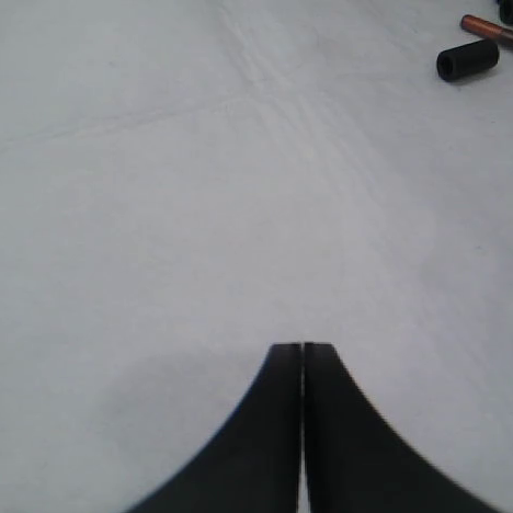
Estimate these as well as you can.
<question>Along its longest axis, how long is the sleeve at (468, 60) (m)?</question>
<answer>~0.039m</answer>
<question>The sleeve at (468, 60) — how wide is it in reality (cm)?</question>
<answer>~1.9cm</answer>
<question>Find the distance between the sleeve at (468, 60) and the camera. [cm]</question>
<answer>~33.0cm</answer>
